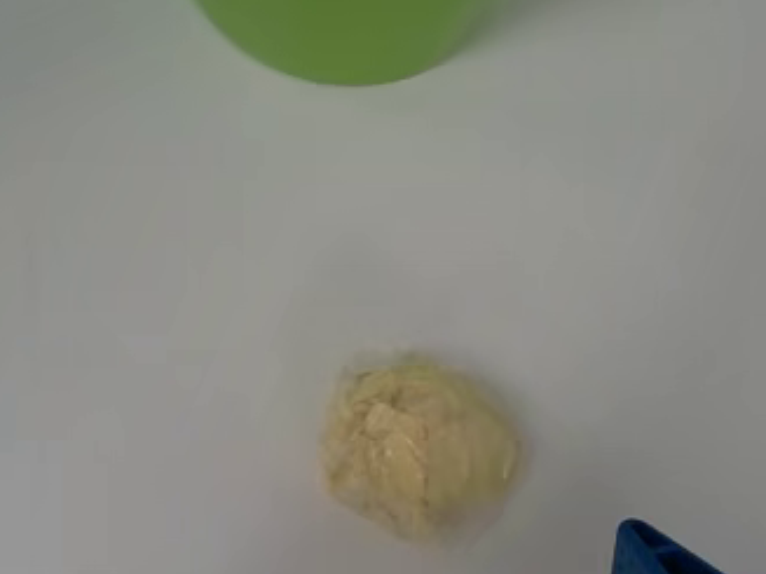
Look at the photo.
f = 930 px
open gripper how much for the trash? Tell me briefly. Something like 6.7 cm.
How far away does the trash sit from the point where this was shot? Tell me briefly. Maybe 29.7 cm.
